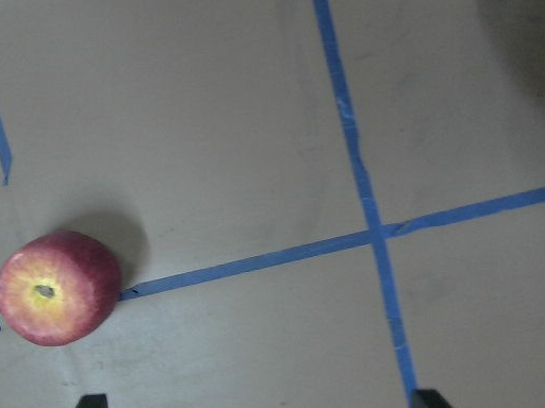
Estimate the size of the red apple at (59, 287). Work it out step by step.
Physical span ≈ 7.8 cm
Opposite edges: (7, 322), (111, 253)
Span in the image = √((111 − 7)² + (322 − 253)²) = 125 px
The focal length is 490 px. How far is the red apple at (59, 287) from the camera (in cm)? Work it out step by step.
Depth = focal length × physical span ÷ span in the image = 490 × 7.8 ÷ 125 = 30.6 cm
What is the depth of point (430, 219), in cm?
33.6
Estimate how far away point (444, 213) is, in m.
0.33
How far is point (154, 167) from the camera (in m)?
0.34
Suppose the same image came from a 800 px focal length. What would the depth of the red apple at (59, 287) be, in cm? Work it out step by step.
Depth = focal length × physical span ÷ span in the image = 800 × 7.8 ÷ 125 = 49.9 cm
